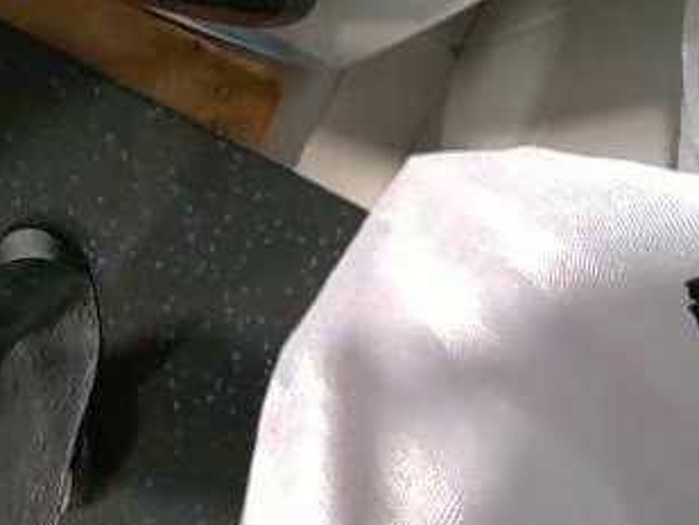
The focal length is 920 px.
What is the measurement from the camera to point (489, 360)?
205 mm

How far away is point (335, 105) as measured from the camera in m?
0.769

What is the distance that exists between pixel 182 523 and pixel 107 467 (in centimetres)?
6.7

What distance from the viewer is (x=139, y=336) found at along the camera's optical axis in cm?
62.6

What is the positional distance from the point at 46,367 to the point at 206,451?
579mm

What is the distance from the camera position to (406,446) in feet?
0.687

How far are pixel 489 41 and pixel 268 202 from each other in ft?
0.722

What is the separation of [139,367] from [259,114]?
0.674 feet

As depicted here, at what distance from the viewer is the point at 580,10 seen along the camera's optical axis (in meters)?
0.550

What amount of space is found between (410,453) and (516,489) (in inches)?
1.33

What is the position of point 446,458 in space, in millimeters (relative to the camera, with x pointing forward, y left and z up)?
(198, -20, -41)

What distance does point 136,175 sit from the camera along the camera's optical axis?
613mm

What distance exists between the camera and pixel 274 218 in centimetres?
63.7

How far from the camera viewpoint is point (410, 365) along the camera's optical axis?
0.226 metres

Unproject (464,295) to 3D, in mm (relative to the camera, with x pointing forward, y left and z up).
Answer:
(226, -27, -8)

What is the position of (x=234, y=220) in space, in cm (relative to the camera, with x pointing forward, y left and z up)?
(63.1, 8.1, 2.9)

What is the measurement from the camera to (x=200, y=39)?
0.656 meters
